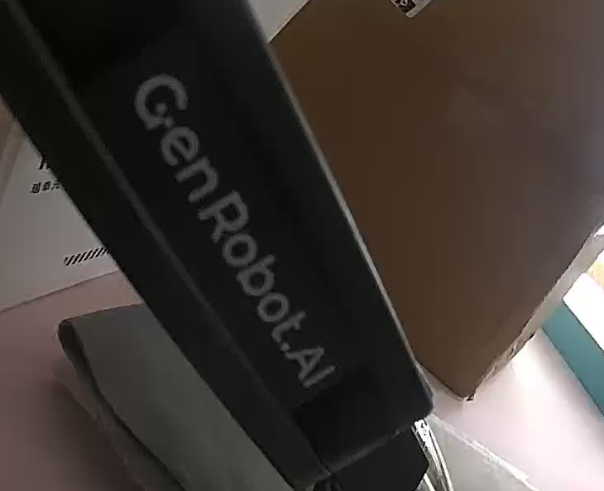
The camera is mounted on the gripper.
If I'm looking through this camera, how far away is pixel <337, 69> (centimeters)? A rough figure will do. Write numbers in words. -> Twenty-nine centimetres
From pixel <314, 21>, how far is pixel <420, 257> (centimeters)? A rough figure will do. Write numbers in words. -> Thirteen centimetres
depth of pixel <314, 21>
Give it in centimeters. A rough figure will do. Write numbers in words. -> Thirty centimetres
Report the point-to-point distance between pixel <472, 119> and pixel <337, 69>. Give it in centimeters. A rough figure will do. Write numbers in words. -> Seven centimetres
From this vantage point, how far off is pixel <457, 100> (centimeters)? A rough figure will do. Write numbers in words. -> Twenty-six centimetres
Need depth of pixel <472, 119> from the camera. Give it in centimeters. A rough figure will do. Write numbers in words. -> Twenty-six centimetres
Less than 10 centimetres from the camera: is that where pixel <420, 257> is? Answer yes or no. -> No
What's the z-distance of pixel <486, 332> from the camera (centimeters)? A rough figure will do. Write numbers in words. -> Twenty-seven centimetres
